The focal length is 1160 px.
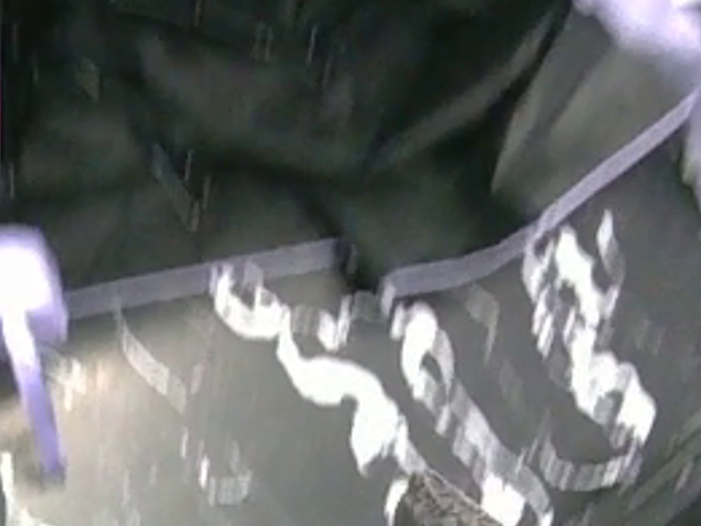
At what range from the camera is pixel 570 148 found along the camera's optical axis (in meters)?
0.493

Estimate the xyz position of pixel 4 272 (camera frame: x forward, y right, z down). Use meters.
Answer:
(0.356, -0.109, 0.003)

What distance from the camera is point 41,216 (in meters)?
0.438

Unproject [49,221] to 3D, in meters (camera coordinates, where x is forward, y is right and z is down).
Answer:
(0.439, -0.116, -0.016)

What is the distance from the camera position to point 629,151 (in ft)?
1.700

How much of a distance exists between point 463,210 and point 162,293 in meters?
0.128

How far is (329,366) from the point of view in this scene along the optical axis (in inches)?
18.19

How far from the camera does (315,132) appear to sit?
470mm

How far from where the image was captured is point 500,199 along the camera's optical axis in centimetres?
48.4

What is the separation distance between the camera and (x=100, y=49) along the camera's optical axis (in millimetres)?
452

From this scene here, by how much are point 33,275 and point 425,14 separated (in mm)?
234

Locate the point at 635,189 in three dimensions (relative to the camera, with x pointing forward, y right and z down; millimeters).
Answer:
(557, 128, -33)

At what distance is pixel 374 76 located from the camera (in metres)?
0.490

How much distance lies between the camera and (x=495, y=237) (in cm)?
48.8
